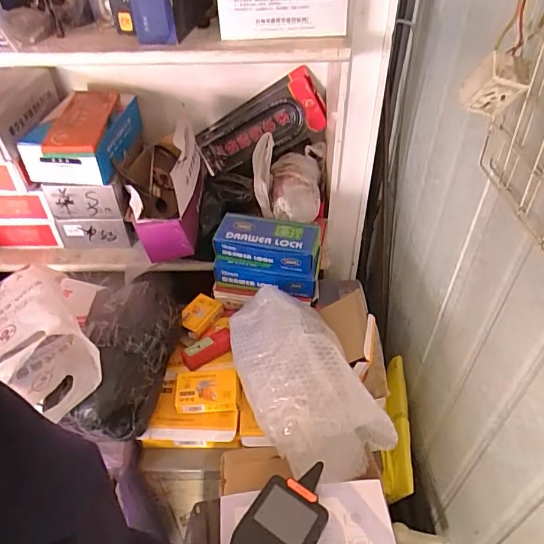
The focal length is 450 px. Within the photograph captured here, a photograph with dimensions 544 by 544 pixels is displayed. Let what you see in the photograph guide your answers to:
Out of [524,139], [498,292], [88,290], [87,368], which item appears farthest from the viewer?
[88,290]

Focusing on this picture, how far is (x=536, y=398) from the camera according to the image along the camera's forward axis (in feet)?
1.57

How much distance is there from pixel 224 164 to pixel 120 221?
24.5cm

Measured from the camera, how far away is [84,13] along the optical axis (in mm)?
620

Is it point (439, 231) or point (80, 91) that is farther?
point (80, 91)

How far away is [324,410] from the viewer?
545 millimetres

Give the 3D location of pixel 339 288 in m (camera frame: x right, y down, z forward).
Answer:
(0.125, 0.030, 0.837)

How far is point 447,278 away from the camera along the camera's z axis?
0.70 metres

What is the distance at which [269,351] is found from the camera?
0.63m

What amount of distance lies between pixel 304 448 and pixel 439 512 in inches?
14.58

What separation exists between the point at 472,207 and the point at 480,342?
18.1 cm

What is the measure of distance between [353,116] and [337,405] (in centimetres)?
45.8

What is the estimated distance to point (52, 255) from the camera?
33.60 inches

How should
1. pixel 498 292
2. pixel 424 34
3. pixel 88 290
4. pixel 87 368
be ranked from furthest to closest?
pixel 88 290 → pixel 424 34 → pixel 87 368 → pixel 498 292

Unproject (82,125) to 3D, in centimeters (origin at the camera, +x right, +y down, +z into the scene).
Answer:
(-30.6, -23.6, 73.3)

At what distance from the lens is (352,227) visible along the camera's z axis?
0.85m

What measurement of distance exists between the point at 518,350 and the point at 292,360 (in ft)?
0.88

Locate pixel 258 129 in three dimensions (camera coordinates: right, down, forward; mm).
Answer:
(-26, -281, 897)

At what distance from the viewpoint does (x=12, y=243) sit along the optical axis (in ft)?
2.77

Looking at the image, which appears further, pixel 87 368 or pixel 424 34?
pixel 424 34

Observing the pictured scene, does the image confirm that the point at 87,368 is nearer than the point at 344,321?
Yes

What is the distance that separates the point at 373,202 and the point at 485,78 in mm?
544

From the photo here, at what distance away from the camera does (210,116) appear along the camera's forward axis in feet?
3.23
